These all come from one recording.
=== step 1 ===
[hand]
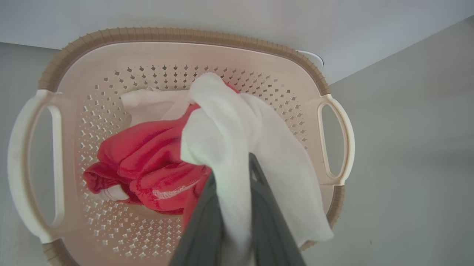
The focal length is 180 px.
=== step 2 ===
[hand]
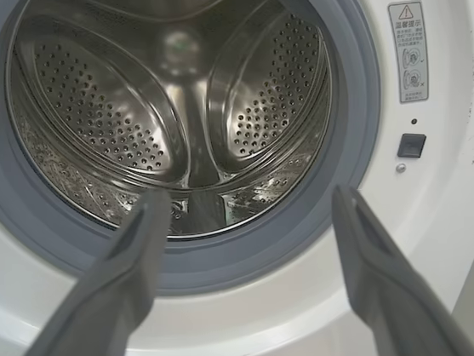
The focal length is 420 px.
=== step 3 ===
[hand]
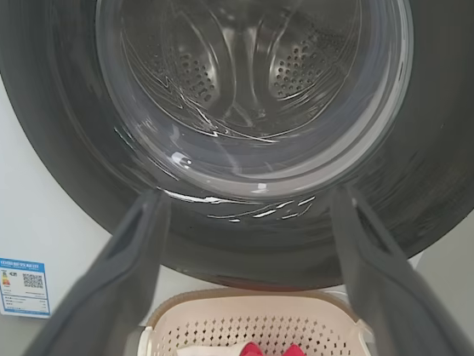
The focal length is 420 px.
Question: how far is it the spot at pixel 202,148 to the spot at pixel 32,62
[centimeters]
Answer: 20.0

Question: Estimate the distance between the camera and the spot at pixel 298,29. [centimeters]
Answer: 42.2

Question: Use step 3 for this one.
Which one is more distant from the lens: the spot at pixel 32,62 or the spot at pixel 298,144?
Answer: spot at pixel 298,144

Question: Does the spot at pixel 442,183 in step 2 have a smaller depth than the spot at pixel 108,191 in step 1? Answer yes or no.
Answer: No.

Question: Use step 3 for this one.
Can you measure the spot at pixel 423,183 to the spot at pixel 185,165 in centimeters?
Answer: 25.5

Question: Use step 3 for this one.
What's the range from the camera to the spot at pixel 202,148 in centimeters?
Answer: 49.4

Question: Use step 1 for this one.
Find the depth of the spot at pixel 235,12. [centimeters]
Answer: 15.6

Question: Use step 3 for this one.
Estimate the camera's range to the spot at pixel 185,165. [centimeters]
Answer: 48.5

